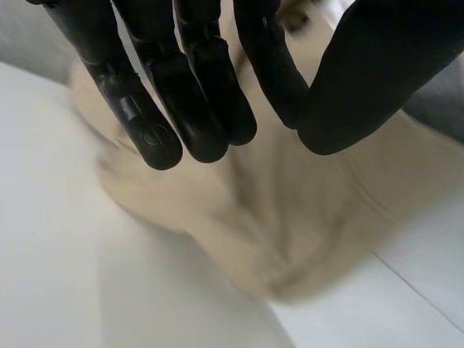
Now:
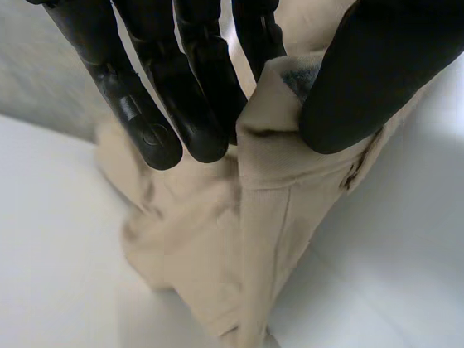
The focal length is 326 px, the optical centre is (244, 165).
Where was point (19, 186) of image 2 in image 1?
out of view
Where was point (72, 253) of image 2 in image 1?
[37, 173]
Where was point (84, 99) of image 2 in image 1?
[59, 41]
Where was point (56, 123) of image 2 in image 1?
[30, 65]
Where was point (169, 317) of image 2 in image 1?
[134, 236]
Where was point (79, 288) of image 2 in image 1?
[42, 202]
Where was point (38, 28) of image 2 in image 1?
out of view
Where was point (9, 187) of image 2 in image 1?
out of view
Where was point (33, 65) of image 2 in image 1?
out of view
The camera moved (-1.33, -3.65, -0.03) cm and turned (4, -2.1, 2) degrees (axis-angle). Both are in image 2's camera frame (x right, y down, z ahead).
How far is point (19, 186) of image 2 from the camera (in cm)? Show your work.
In image 1: out of view, so can't triangulate
Depth by eye ≈ 28.2 cm
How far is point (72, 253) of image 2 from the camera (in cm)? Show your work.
In image 1: (37, 173)
Lens distortion: small
With the camera's turn undone = (37, 173) rotated by (-4, 2.1, -2) degrees = (53, 202)
Parallax in y = 202 - 253 = -51 px
Pixels from centre = 202 - 165 = 37 px
Depth = (focal length × move down - pixels from centre × move ahead) / parallax = (326 × (-3.65) - 37 × (-0.03)) / (-51) = (-1189.9 - (-1.11)) / (-51) = -1188.79 / (-51) = 23.3 cm
